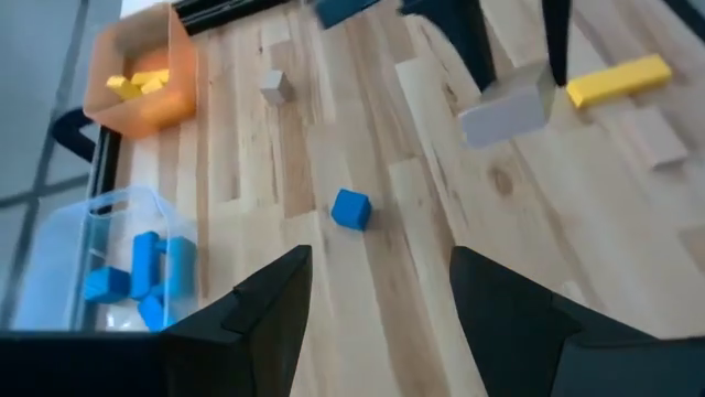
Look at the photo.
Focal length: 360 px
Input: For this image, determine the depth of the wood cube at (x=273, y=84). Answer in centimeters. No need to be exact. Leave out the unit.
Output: 46
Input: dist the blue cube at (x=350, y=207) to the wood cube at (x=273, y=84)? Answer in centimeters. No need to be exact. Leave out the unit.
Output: 21
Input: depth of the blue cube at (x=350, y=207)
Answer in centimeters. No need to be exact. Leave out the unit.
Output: 36
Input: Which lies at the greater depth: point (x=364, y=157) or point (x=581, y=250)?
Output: point (x=364, y=157)
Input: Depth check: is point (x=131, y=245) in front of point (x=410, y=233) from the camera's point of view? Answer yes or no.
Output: No.
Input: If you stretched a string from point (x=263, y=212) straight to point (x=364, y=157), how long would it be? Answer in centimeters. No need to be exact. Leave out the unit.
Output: 13
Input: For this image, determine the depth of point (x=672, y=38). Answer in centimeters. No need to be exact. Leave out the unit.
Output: 39
